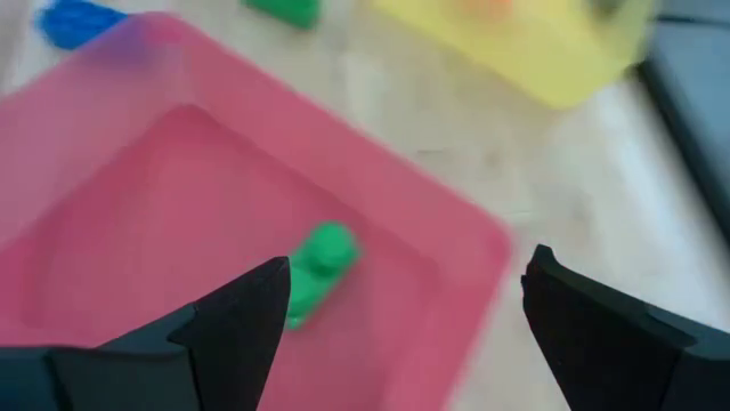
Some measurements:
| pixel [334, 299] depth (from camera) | 9.1 in |
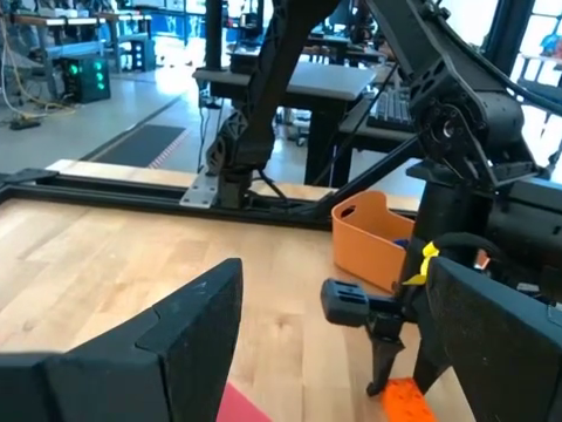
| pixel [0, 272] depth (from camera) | 18.5 in |
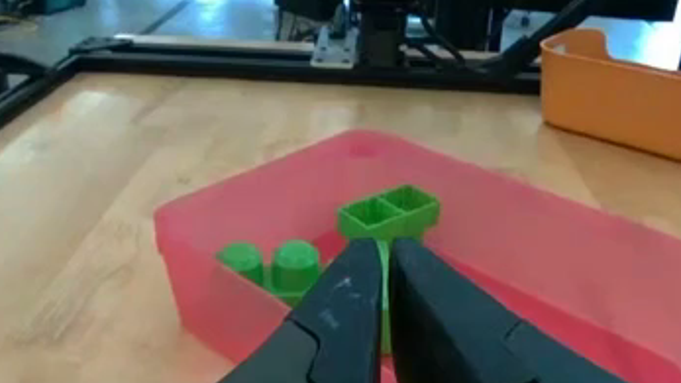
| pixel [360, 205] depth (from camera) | 16.0 in |
